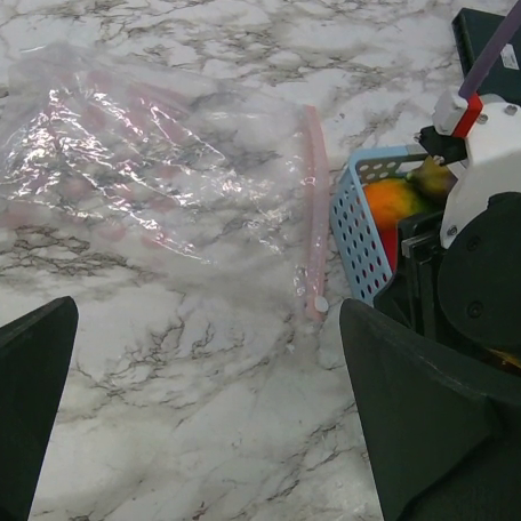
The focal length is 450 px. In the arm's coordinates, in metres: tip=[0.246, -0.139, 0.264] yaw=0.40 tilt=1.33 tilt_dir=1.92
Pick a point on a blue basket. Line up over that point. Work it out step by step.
Blue basket: at (369, 166)
Where the gripper would land: (165, 404)
Offset right in the image ≈ 0.172 m
Offset up in the image ≈ 0.205 m
Image right, in the arm's axes = (cos(yaw), sin(yaw)) = (cos(0.40), sin(0.40)) = (0.921, 0.389)
Image up, in the arm's axes = (-sin(yaw), cos(yaw)) = (-0.389, 0.921)
Move = offset right × image right + offset up × image up = 0.172 × (0.921, 0.389) + 0.205 × (-0.389, 0.921) = (0.079, 0.256) m
Target = tip + move = (0.246, -0.139) + (0.079, 0.256) = (0.325, 0.117) m
Length of the move = √(0.079² + 0.256²) = 0.268 m
Lined up already (within 0.02 m)? 0.268 ≥ 0.02, so no
